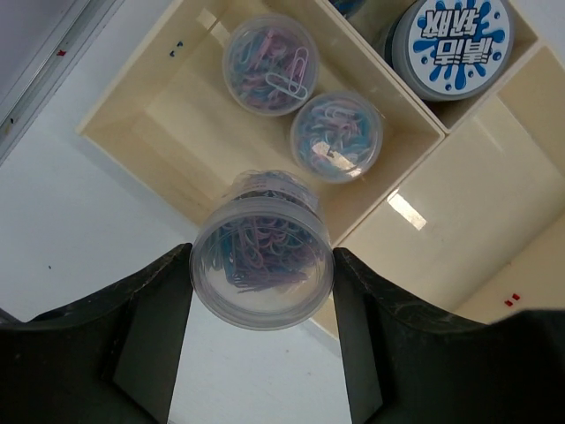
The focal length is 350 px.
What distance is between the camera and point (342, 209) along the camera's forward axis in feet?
0.83

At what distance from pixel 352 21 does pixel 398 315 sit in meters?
0.25

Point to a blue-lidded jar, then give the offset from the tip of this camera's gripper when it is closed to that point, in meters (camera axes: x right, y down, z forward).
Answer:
(459, 36), offset (0.110, -0.119, 0.046)

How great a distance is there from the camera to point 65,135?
0.27 meters

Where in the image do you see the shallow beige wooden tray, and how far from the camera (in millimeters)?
[160,169], 251 millimeters

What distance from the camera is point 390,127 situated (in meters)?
0.27

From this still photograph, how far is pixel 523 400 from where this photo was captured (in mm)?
38

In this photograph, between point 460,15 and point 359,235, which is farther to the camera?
point 359,235

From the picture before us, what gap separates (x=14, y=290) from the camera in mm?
304

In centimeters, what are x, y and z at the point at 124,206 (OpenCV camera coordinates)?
(-12.6, -0.8, 28.8)

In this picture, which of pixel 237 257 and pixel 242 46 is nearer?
pixel 237 257

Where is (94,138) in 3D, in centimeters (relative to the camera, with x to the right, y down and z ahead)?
(-10.8, -4.6, 20.5)

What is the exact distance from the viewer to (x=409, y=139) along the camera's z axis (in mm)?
240

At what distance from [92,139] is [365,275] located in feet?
0.58

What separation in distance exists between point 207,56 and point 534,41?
21.1cm

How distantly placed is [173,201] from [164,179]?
2.9 cm

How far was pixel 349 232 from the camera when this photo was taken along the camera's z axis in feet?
0.74

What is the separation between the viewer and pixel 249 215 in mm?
138

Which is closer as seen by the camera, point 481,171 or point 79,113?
point 79,113
